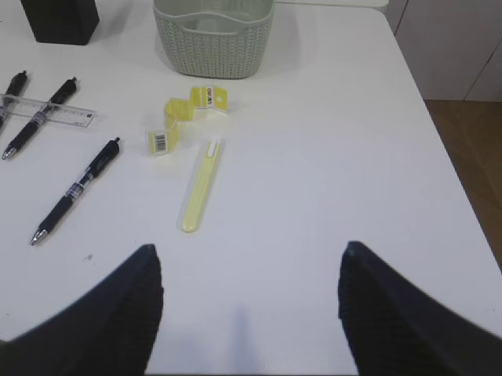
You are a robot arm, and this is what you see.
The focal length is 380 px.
Operator: To center the gripper on the yellow knife at (201, 187), go left or right?
Robot: left
Operator: What's the approach distance from the fingertips to the yellow knife at (201, 187), in centimetres? Round it. Say it as you would aloud.
Robot: twenty-seven centimetres
